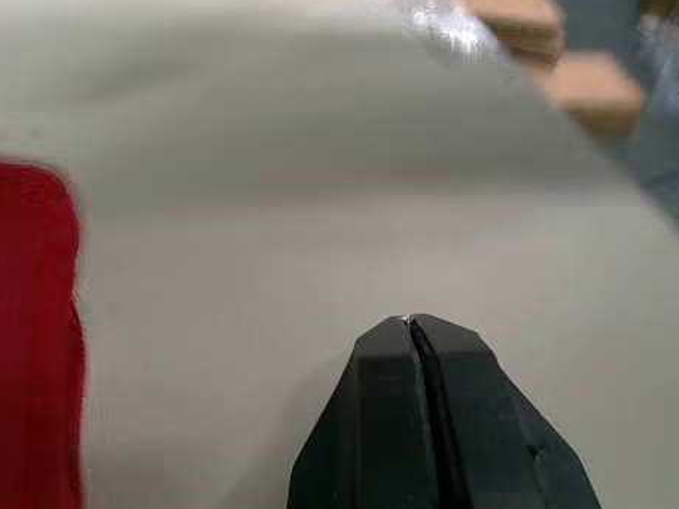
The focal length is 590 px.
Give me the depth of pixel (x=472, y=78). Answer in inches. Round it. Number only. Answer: 7
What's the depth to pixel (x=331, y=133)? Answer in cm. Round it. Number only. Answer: 15
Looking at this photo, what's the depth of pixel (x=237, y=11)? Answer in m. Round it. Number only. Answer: 0.19
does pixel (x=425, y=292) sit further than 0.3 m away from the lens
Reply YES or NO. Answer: NO
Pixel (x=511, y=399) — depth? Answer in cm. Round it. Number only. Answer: 7
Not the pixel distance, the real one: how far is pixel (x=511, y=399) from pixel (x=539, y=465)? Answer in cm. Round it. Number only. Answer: 1
